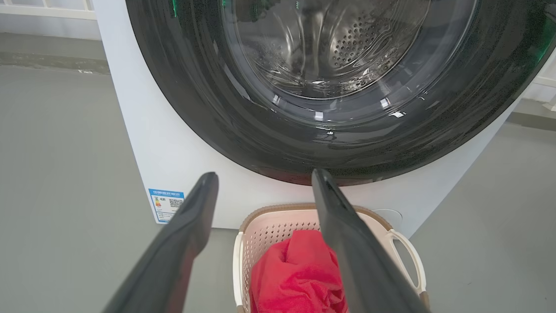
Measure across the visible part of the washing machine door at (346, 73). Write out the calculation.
Actual size ≈ 43.8 cm
Endpoints: (152, 73), (536, 73)
Size in the image = 536 − 152 = 384 px
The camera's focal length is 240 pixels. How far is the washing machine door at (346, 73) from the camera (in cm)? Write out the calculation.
Depth = focal length × actual size ÷ size in the image = 240 × 43.8 ÷ 384 = 27.4 cm
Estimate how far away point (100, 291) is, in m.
0.413
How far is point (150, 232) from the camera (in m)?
0.507
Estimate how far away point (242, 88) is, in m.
0.309
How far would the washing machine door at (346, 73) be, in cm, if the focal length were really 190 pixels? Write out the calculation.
Depth = focal length × actual size ÷ size in the image = 190 × 43.8 ÷ 384 = 21.7 cm
